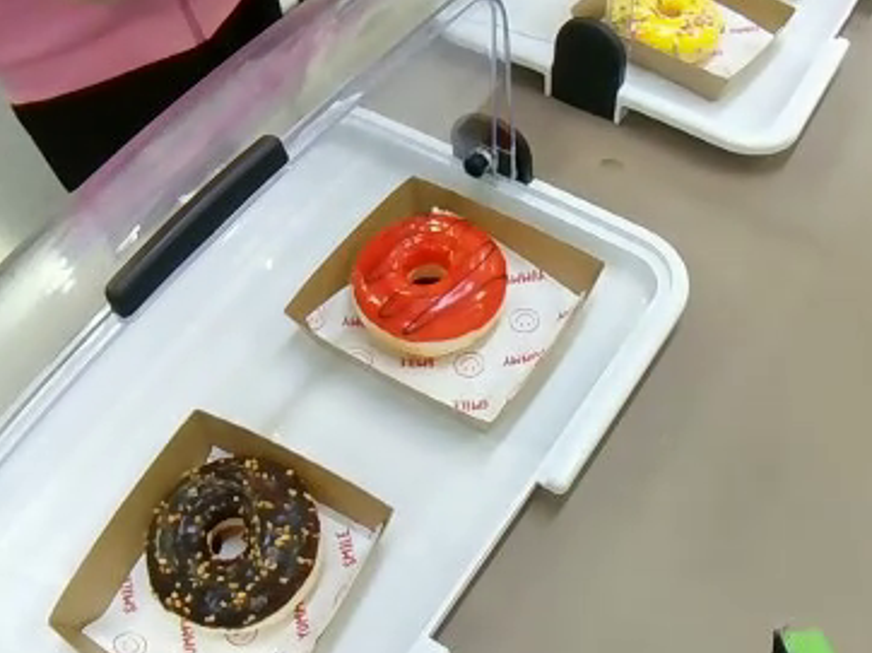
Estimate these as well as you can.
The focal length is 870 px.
Is the breadth of the red-glazed donut near (427, 278) smaller than 0.05 m? Yes or no? no
How far does the camera sit from the chocolate nut donut near (234, 531) (meters)? Roughly is fine. 0.43
How far from the red-glazed donut near (427, 278) is the chocolate nut donut near (234, 531) (meters)? Roughly is fine. 0.18
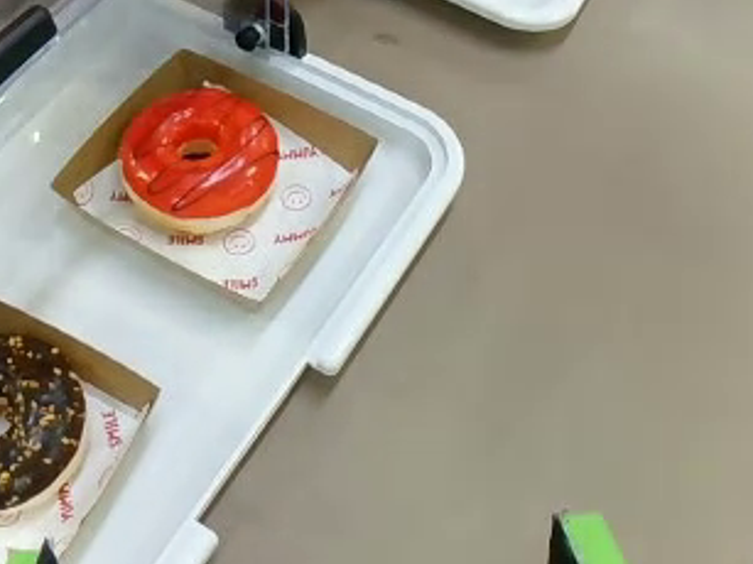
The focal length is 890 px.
How far does the camera sit from the red-glazed donut near (199, 153) (meters)? Roughly is fine. 0.50
